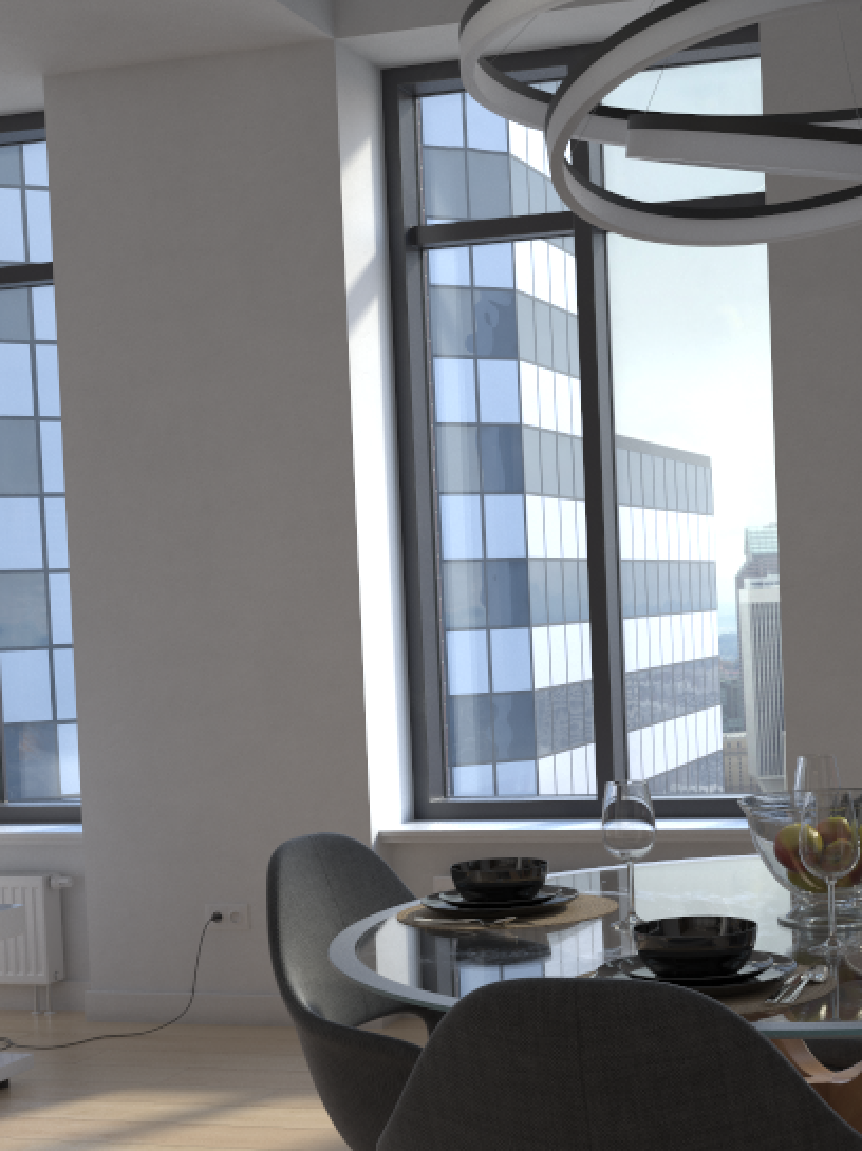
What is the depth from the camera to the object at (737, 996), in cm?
238.1
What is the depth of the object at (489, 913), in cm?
303.7
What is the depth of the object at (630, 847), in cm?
285.1
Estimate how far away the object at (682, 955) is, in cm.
238.7
